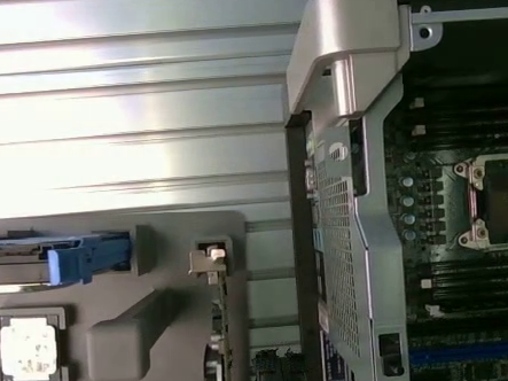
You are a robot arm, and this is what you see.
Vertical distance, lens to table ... 36cm
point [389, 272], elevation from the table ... 16cm
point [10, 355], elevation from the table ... 2cm
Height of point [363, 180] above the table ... 14cm
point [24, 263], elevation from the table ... 15cm
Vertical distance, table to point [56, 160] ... 0cm
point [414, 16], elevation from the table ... 16cm
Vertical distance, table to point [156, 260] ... 0cm
